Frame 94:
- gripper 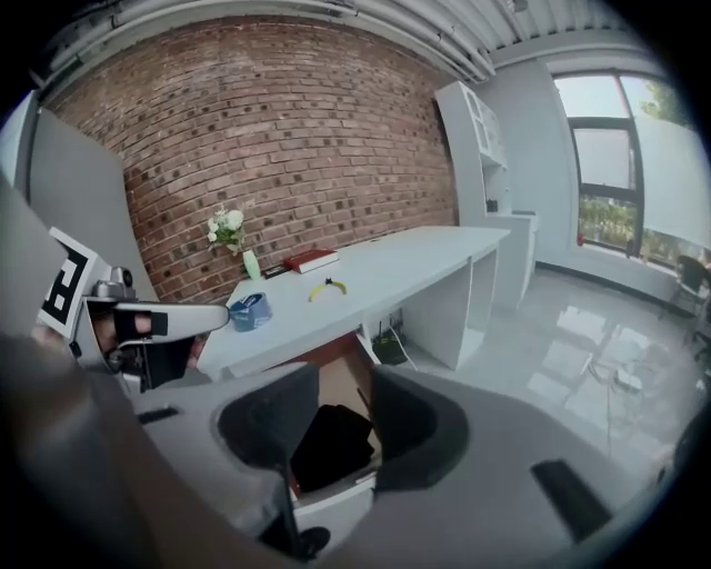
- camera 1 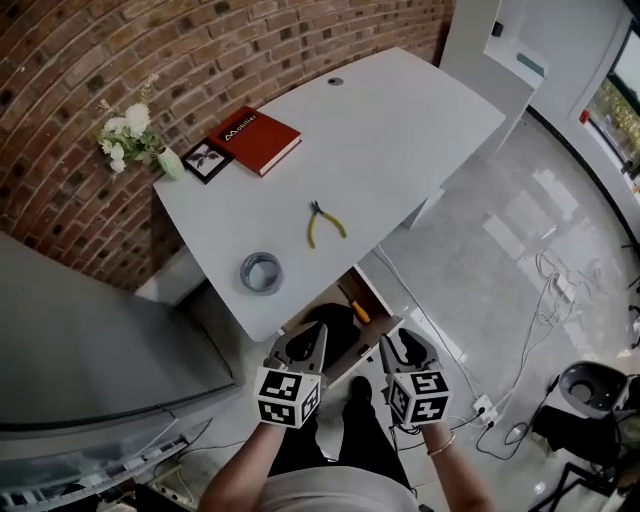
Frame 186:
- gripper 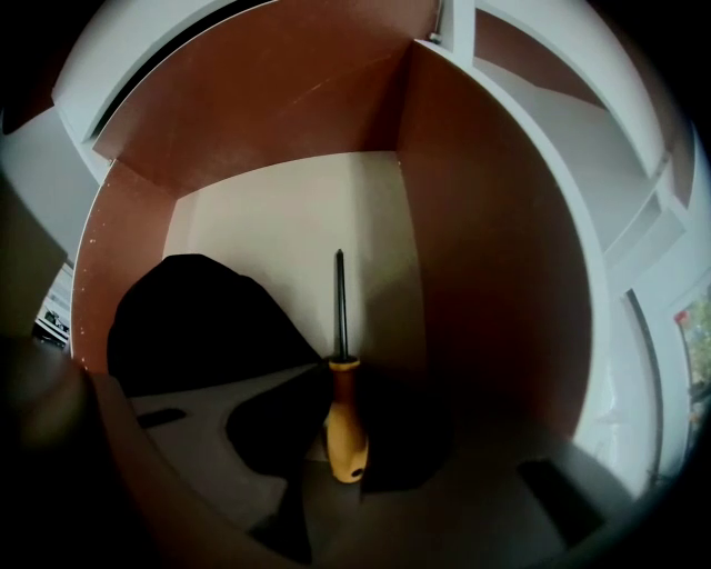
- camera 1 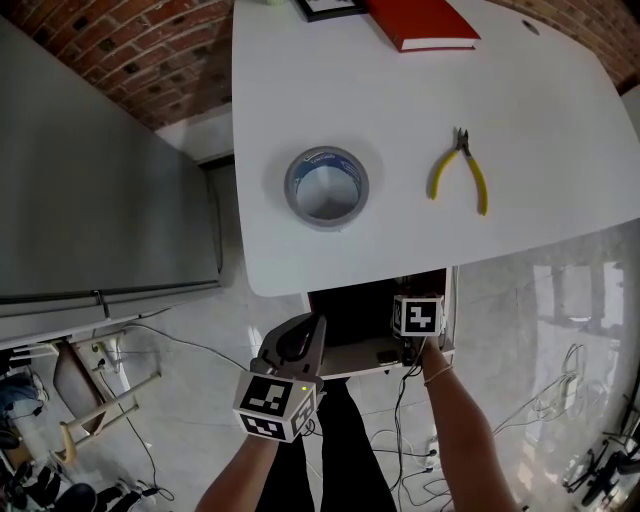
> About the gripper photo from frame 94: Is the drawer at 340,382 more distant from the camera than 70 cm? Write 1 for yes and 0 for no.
0
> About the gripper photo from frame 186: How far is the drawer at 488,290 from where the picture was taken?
about 5.0 cm
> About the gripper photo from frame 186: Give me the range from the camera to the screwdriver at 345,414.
about 10.1 cm
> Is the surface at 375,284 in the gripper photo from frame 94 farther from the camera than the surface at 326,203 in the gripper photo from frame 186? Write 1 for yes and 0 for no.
1
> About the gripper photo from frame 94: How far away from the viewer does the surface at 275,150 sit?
about 62.2 cm
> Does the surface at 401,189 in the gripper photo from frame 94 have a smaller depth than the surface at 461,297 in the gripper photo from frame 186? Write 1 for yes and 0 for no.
0
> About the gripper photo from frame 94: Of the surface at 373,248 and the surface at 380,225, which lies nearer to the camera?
the surface at 373,248
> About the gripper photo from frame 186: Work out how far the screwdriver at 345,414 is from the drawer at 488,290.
about 11.6 cm
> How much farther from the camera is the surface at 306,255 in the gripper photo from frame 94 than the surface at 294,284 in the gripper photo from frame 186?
57.7 cm
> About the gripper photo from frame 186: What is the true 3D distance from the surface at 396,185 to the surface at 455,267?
about 9.4 cm
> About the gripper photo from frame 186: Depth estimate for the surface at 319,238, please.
about 12.5 cm
